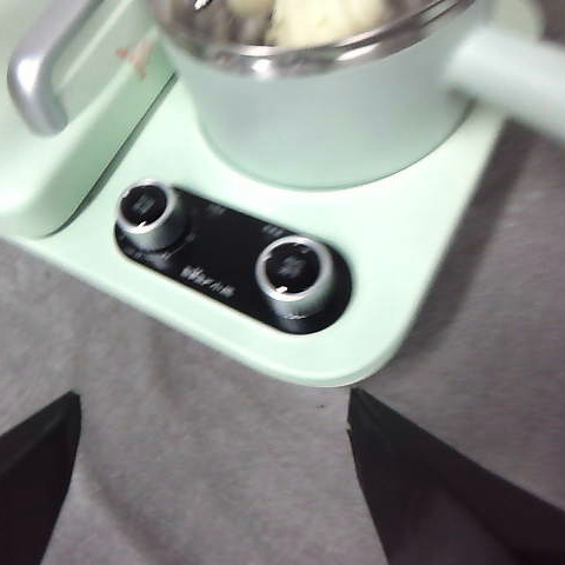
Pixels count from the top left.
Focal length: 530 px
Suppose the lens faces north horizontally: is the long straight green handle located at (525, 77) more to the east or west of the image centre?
east
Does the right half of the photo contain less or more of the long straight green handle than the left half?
more
